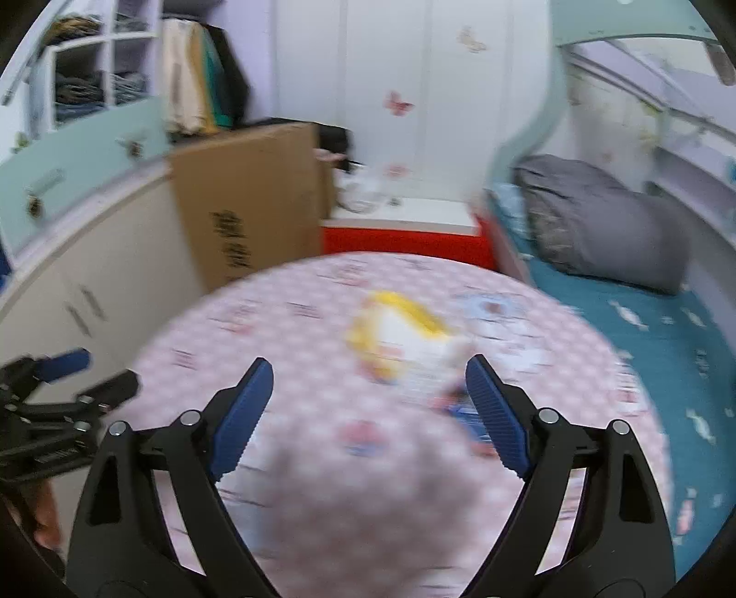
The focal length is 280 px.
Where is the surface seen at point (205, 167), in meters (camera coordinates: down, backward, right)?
(-0.353, -0.709, -0.500)

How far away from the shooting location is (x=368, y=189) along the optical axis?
1235mm

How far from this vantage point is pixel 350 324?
0.282 metres

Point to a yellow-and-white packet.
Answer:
(405, 341)

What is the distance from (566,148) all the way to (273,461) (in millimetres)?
1682

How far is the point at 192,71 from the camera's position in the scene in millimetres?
683

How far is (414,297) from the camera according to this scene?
0.317m

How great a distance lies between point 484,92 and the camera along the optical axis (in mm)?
1049

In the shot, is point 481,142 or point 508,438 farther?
point 481,142

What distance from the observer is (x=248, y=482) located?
152 millimetres

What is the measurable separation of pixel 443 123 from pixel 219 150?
1.017m

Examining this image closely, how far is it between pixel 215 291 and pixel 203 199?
0.402 meters

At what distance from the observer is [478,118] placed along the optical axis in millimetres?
1137

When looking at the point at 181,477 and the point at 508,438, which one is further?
the point at 508,438

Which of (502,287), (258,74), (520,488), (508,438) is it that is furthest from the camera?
(258,74)

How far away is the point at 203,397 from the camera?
0.205 metres

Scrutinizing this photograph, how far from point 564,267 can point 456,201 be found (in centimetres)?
73.9

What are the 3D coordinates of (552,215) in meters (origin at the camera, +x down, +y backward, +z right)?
(-0.233, -0.820, 0.635)
